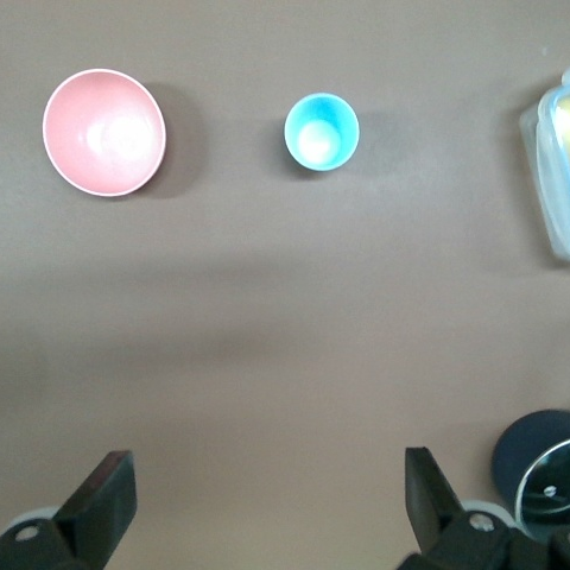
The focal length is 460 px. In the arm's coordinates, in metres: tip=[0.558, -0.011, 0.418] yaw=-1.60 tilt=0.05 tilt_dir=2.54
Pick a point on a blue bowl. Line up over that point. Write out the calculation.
Blue bowl: pixel (321, 130)
Spot straight below the gripper: (299, 281)
Gap right in the picture ≈ 0.028 m
Gap up in the picture ≈ 0.182 m
Picture right, in the arm's axes = (cos(yaw), sin(yaw)) = (cos(-1.60), sin(-1.60)) = (-0.029, -1.000)
Picture up, in the arm's axes = (-sin(yaw), cos(yaw)) = (1.000, -0.029)
Move = gap right × picture right + gap up × picture up = 0.028 × (-0.029, -1.000) + 0.182 × (1.000, -0.029) = (0.181, -0.033) m
Target = tip + move = (0.558, -0.011) + (0.181, -0.033) = (0.739, -0.044) m
Distance to move = √(0.181² + (-0.033)²) = 0.184 m
Already lined up (within 0.02 m)? 0.184 ≥ 0.02, so no
